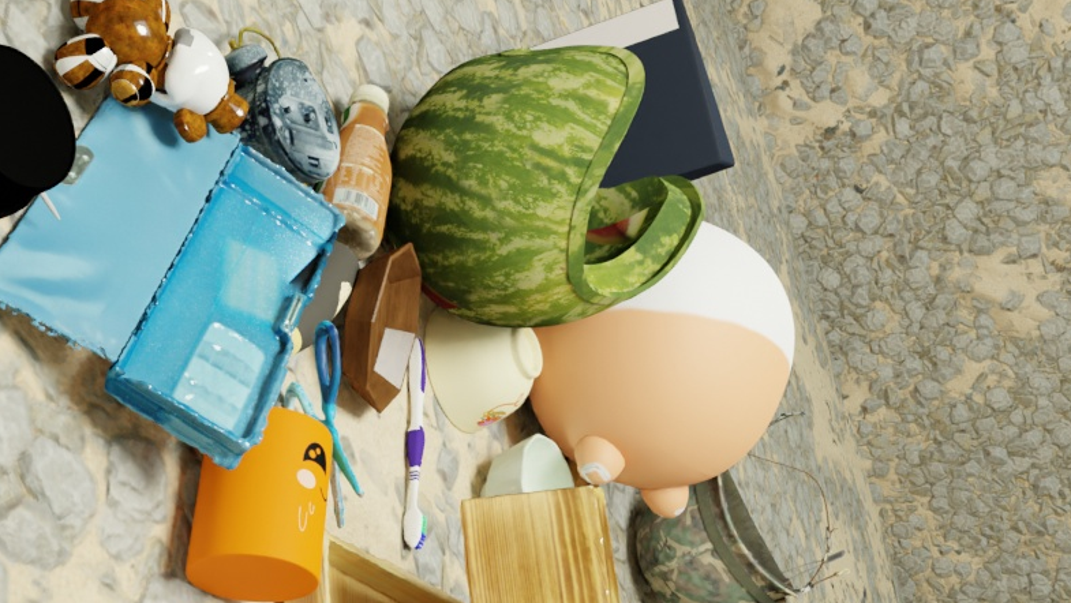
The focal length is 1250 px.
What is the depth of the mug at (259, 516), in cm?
77.1
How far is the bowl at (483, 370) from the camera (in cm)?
111.4
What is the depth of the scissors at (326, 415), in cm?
80.8
